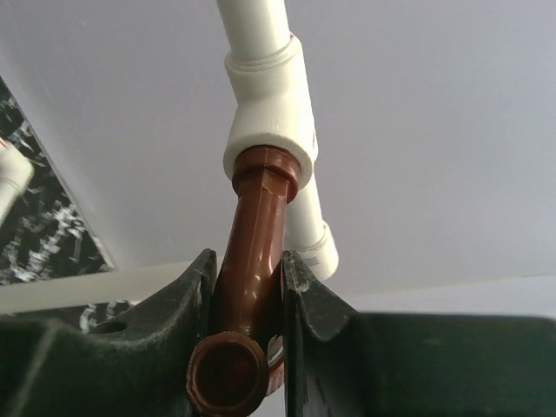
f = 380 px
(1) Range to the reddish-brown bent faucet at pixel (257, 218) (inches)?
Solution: 5.2
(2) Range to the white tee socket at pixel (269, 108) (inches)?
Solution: 6.1
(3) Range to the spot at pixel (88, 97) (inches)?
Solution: 20.7
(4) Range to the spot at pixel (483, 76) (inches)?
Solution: 19.8
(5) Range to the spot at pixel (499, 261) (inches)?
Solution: 26.0
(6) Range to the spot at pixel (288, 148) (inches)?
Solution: 5.8
